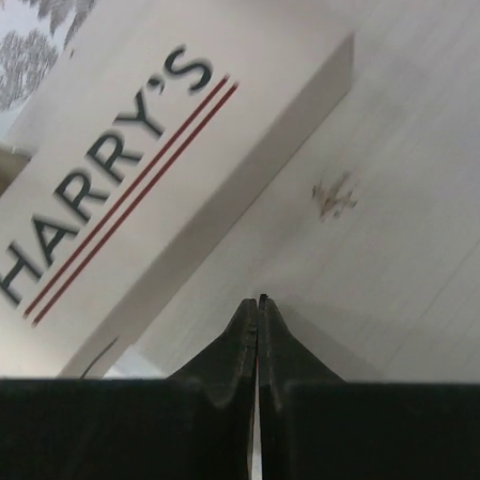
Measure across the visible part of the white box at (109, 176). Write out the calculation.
Real size ≈ 6.5 cm
Endpoints: (51, 128), (204, 257)
Apparent size = √((204 − 51)² + (257 − 128)²) = 200 px
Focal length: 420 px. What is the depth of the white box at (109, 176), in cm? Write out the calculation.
Depth = focal length × real size ÷ apparent size = 420 × 6.5 ÷ 200 = 13.7 cm
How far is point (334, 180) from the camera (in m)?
0.15
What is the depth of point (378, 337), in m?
0.15
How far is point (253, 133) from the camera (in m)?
0.12
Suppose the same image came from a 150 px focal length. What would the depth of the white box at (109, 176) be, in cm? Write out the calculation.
Depth = focal length × real size ÷ apparent size = 150 × 6.5 ÷ 200 = 4.9 cm
